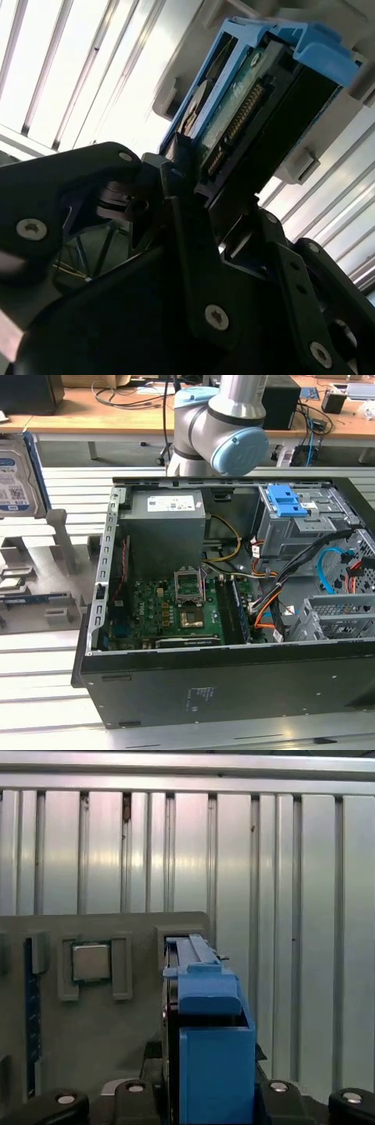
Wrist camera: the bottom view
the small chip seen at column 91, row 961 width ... 3.3 cm
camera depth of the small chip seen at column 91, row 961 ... 35.6 cm
